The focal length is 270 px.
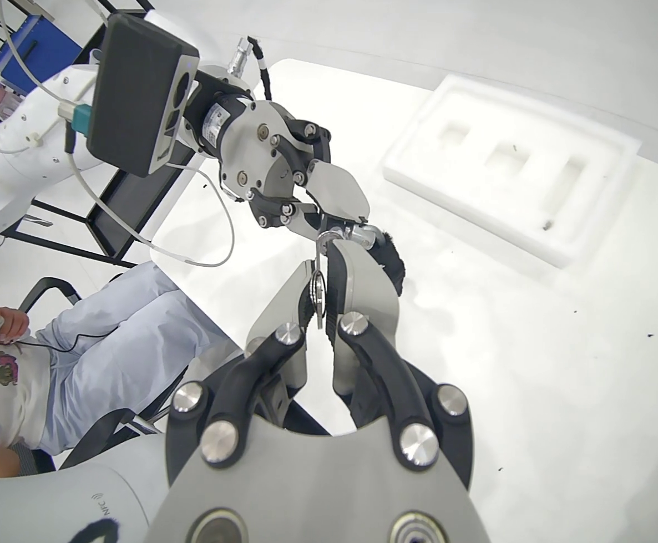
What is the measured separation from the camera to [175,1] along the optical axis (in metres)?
1.943

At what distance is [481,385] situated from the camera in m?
0.352

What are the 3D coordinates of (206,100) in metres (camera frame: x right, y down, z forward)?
(-0.098, -0.136, 0.199)

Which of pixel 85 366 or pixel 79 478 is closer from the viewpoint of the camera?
pixel 79 478

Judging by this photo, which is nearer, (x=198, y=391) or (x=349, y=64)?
(x=198, y=391)

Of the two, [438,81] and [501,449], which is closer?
[501,449]

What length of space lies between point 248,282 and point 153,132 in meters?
0.405

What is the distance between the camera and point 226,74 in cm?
20.7

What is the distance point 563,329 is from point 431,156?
308mm

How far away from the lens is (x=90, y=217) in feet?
3.370

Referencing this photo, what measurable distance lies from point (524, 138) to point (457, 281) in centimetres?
23.7

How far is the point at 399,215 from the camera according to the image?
442mm

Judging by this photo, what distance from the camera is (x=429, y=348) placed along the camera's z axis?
1.262ft

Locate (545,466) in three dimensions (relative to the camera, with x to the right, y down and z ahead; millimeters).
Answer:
(267, 242, 309)

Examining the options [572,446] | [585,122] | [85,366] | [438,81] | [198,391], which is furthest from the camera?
[438,81]

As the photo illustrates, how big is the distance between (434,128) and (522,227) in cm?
21.2

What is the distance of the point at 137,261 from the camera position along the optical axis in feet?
4.934

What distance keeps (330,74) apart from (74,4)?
436.8cm

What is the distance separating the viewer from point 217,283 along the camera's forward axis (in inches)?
20.98

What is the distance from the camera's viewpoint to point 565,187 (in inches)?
13.36

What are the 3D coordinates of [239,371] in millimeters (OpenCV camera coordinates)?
(-25, 28, 75)

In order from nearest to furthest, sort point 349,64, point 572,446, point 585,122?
point 572,446 < point 585,122 < point 349,64

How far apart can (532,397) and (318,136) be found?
402 millimetres
